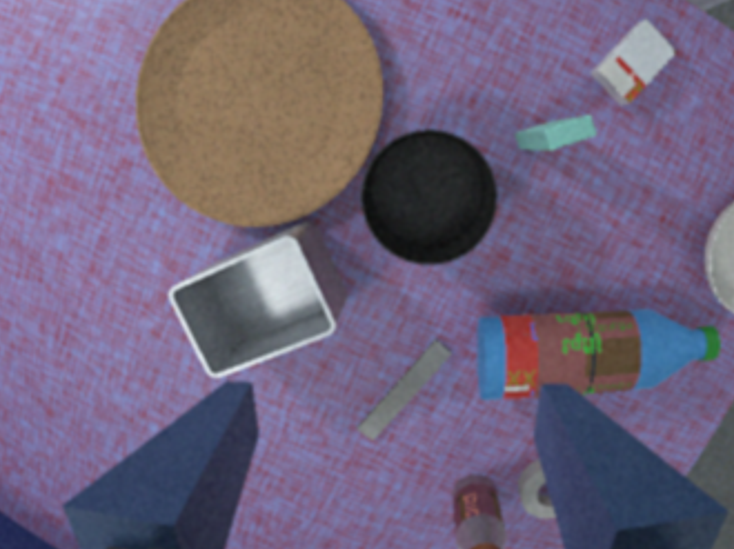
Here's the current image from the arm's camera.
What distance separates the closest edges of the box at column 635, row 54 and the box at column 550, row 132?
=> 5cm
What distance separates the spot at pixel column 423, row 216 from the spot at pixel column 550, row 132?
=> 14cm
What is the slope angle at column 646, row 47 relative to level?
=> 0°
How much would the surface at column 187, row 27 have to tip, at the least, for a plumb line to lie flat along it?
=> 67°
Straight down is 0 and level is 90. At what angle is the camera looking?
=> 14°
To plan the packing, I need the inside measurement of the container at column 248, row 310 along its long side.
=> 10cm
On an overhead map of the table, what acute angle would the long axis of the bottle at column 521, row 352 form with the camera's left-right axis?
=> 2°
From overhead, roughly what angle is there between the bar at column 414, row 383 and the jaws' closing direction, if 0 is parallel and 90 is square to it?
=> 52°
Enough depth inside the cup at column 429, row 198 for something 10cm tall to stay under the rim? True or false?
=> false
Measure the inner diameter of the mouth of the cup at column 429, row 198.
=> 9cm
